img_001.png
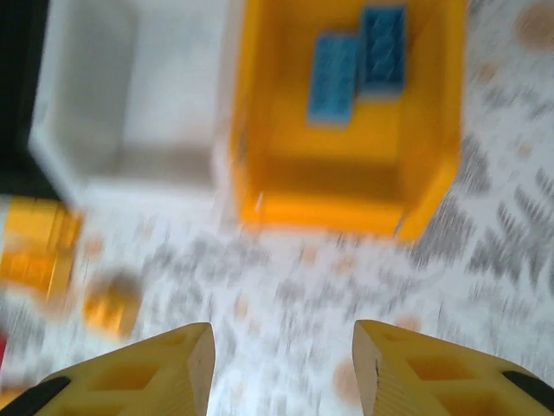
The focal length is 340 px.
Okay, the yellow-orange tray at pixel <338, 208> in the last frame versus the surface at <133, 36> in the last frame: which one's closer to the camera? The yellow-orange tray at pixel <338, 208> in the last frame.
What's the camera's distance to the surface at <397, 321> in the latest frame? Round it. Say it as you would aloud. Ten inches.
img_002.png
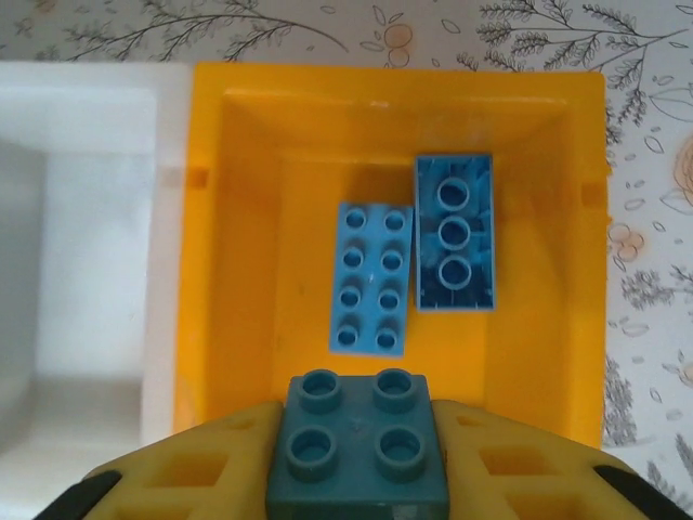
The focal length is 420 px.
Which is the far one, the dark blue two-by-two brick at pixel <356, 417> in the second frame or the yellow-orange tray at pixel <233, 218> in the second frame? The yellow-orange tray.
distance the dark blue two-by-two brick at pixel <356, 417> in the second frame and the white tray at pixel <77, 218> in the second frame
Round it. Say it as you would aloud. Eight inches.
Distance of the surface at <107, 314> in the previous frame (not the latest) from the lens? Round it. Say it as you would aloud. Ten inches.
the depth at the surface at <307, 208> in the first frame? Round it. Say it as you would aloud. Nine inches.
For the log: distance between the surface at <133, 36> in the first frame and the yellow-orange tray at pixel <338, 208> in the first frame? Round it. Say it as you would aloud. Nine inches.
